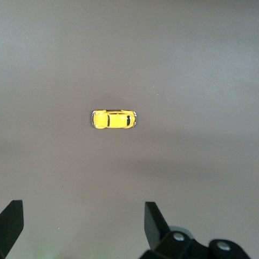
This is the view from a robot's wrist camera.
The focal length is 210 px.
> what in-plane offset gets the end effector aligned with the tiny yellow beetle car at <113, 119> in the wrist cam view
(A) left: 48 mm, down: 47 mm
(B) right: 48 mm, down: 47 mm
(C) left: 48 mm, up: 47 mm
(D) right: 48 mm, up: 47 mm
D
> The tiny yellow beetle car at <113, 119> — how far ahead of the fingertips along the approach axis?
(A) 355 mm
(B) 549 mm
A
